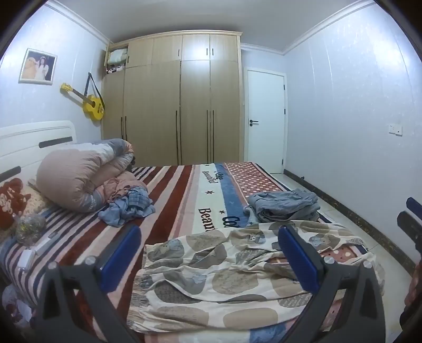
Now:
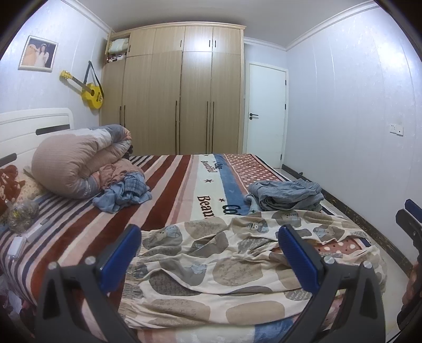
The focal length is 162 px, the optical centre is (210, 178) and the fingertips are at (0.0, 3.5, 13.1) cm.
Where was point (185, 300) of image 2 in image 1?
[187, 307]
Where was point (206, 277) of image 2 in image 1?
[206, 287]
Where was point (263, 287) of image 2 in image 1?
[258, 295]
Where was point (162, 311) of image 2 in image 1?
[166, 317]
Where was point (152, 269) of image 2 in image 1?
[157, 280]
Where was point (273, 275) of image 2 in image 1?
[268, 284]
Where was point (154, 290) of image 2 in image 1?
[159, 299]
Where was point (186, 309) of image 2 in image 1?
[187, 315]
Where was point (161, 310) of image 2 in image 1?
[166, 316]
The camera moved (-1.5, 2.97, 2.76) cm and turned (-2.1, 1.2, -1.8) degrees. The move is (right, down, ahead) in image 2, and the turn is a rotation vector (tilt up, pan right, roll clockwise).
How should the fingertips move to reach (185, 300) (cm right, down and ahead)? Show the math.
In image 1: (187, 307)
Lens distortion: too large to triangulate
Estimated depth ≈ 24.3 cm
Right of the camera ≈ -4.8 cm
Down from the camera ≈ 23.3 cm
From the fingertips = (right, down, depth) - fingertips = (-4.8, 23.3, 24.3) - (0.0, 3.5, 13.1) = (-4.8, 19.8, 11.2) cm
Would closing now pinch that exact spot? no
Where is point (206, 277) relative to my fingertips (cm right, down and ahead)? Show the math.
In image 1: (206, 287)
Lens distortion: too large to triangulate
Estimated depth ≈ 29.1 cm
Right of the camera ≈ -0.7 cm
Down from the camera ≈ 20.6 cm
From the fingertips = (right, down, depth) - fingertips = (-0.7, 20.6, 29.1) - (0.0, 3.5, 13.1) = (-0.7, 17.1, 16.0) cm
Would closing now pinch that exact spot? no
